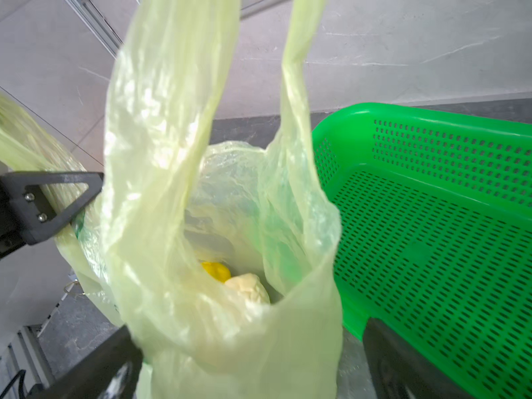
**The green basket located at column 459, row 196 within 9 inches of the fingers' ends?**
no

